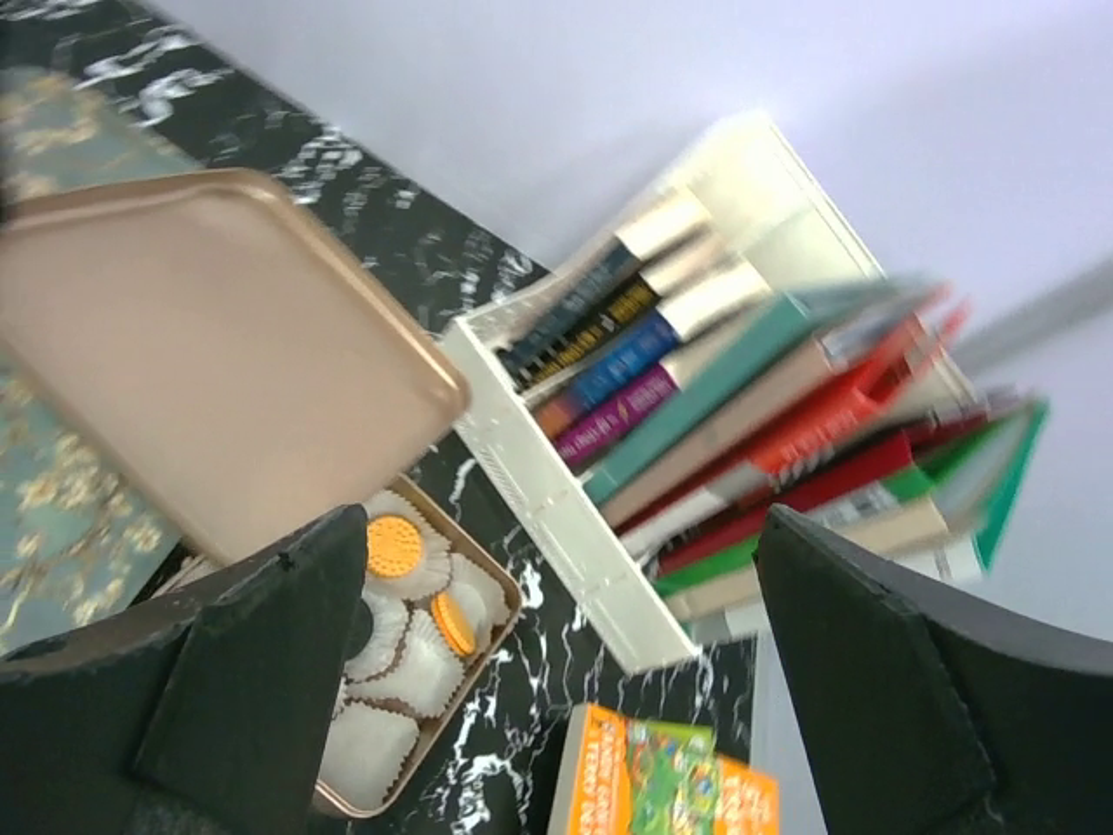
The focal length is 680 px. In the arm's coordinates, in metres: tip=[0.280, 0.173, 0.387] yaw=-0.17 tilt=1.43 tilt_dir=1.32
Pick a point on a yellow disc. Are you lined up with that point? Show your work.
Yellow disc: at (392, 534)
Where the gripper would land if it went straight down: (268, 721)
Error right in the image: about 0.059 m
Error up in the image: about 0.133 m
Image right, in the arm's axes = (cos(yaw), sin(yaw)) = (cos(-0.17), sin(-0.17)) = (0.986, -0.169)
Image up, in the arm's axes = (-sin(yaw), cos(yaw)) = (0.169, 0.986)
Move = error right * image right + error up * image up = 0.059 * (0.986, -0.169) + 0.133 * (0.169, 0.986) = (0.081, 0.121) m
Goal = tip + move = (0.280, 0.173) + (0.081, 0.121) = (0.361, 0.294) m
Distance to move = sqrt(0.081^2 + 0.121^2) = 0.146 m
Lined up (within 0.02 m)? 0.146 >= 0.02, so no
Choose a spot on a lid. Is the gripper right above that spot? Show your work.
Lid: at (211, 338)
Where the gripper would land if it went straight down: (268, 721)
Error right in the image: about -0.085 m
Error up in the image: about 0.135 m
Image right, in the arm's axes = (cos(yaw), sin(yaw)) = (cos(-0.17), sin(-0.17)) = (0.986, -0.169)
Image up, in the arm's axes = (-sin(yaw), cos(yaw)) = (0.169, 0.986)
Move = error right * image right + error up * image up = -0.085 * (0.986, -0.169) + 0.135 * (0.169, 0.986) = (-0.061, 0.147) m
Goal = tip + move = (0.280, 0.173) + (-0.061, 0.147) = (0.219, 0.320) m
Distance to move = sqrt((-0.061)^2 + 0.147^2) = 0.159 m
Lined up (within 0.02 m)? 0.159 >= 0.02, so no
